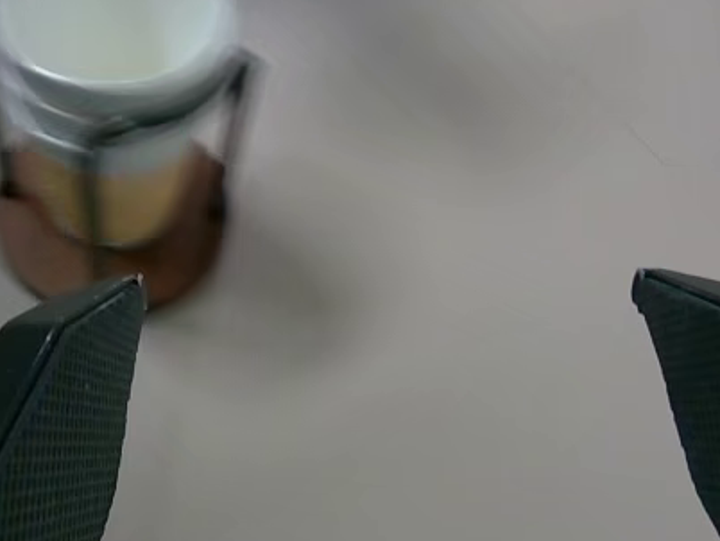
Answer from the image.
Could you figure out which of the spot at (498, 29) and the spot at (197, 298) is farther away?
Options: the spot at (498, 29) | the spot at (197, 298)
the spot at (498, 29)
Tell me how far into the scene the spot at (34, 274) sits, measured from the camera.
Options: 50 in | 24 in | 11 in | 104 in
11 in
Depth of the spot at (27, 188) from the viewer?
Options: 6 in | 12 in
12 in
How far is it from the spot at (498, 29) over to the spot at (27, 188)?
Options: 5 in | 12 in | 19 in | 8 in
12 in
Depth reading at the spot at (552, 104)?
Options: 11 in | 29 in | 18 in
18 in
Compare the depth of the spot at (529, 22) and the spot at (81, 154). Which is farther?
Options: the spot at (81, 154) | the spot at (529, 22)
the spot at (529, 22)
